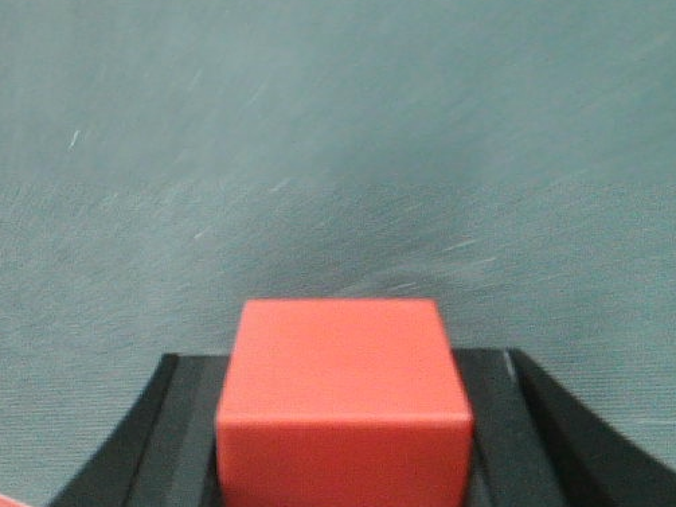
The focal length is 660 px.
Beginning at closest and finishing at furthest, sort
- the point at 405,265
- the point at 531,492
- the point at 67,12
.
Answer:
1. the point at 531,492
2. the point at 405,265
3. the point at 67,12

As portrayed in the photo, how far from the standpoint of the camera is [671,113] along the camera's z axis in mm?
288

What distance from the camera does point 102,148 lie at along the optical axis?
1.015 ft

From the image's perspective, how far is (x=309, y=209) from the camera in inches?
11.36

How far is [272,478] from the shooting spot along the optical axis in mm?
91

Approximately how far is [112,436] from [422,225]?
0.203 m

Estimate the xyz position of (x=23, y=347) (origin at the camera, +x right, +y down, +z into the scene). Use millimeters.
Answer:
(-129, 38, 279)

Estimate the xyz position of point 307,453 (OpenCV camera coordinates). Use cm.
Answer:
(-0.4, 2.6, 8.9)

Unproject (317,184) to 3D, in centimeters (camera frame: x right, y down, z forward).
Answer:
(-0.9, -3.0, 29.2)

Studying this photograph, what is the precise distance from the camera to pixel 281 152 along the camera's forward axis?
0.983ft

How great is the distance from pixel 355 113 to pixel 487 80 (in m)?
0.062

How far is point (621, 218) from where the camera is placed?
0.897ft

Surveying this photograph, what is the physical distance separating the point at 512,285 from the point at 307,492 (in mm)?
191

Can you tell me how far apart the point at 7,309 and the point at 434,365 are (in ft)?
0.787

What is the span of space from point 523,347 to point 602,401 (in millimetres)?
33

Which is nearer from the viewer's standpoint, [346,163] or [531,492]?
[531,492]

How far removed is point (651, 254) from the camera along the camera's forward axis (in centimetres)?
26.7

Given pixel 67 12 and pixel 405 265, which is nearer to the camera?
pixel 405 265

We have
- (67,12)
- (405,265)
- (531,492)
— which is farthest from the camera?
(67,12)

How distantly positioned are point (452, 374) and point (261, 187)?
0.202m

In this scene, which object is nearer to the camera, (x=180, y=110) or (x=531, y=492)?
(x=531, y=492)

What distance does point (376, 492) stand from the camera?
0.302ft

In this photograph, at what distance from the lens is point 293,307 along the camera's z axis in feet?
0.374
